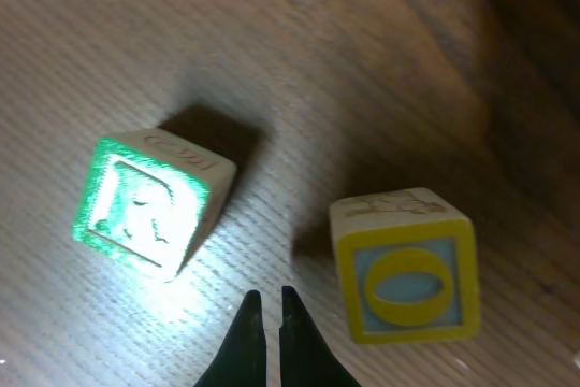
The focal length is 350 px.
**Question:** What does the yellow cube near (402, 234) measure across, in cm?
**Answer:** 3.0 centimeters

